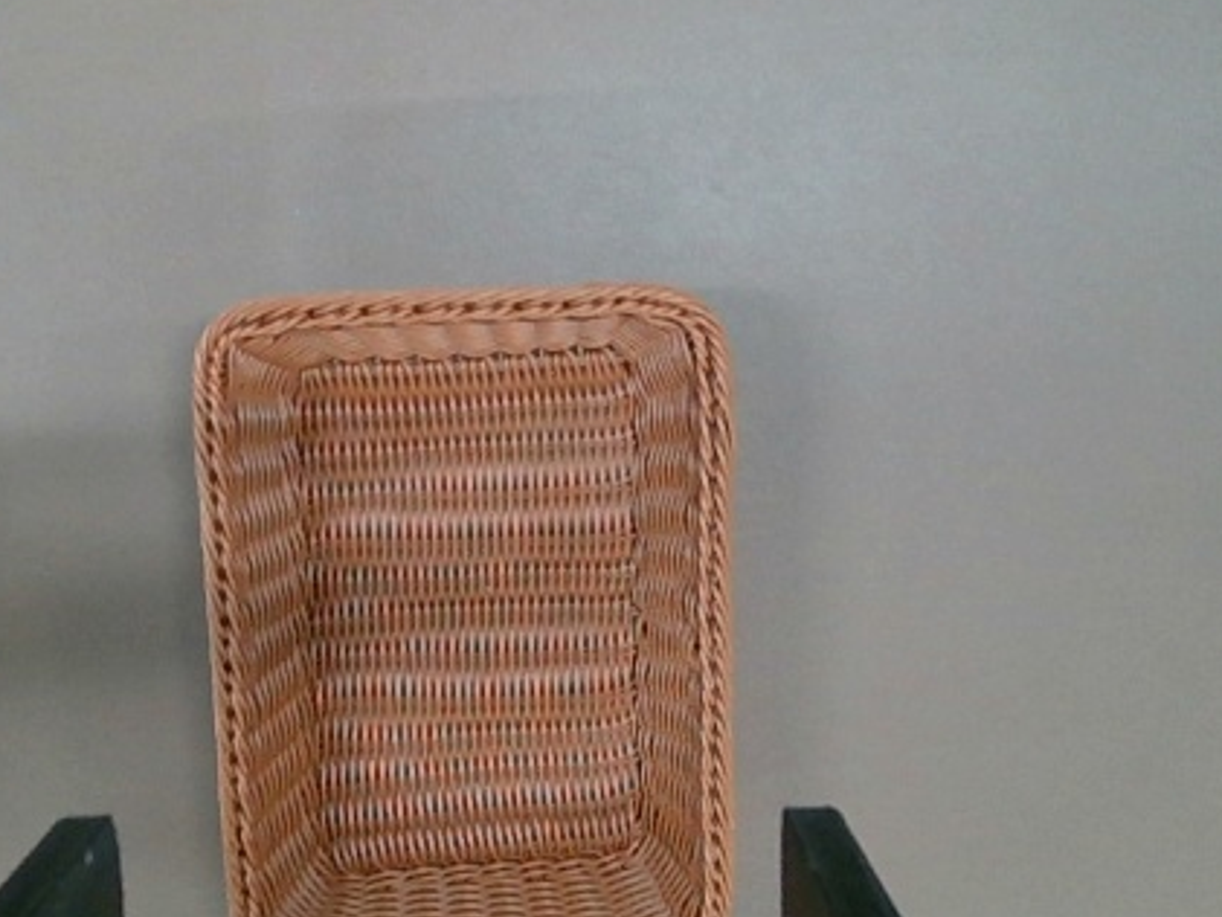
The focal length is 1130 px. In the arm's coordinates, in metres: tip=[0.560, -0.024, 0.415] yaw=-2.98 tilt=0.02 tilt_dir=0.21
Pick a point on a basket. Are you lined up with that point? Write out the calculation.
Basket: at (465, 488)
Spot straight below the gripper: (515, 447)
Gap right in the image: about -0.025 m
Gap up in the image: about -0.021 m
Image right, in the arm's axes = (cos(yaw), sin(yaw)) = (cos(-2.98), sin(-2.98)) = (-0.987, -0.161)
Image up, in the arm's axes = (-sin(yaw), cos(yaw)) = (0.161, -0.987)
Move = gap right * image right + gap up * image up = -0.025 * (-0.987, -0.161) + (-0.021) * (0.161, -0.987) = (0.021, 0.025) m
Goal = tip + move = (0.560, -0.024) + (0.021, 0.025) = (0.581, 0.001) m
Distance to move = sqrt(0.021^2 + 0.025^2) = 0.033 m
Lined up (within 0.02 m)? 0.033 >= 0.02, so no
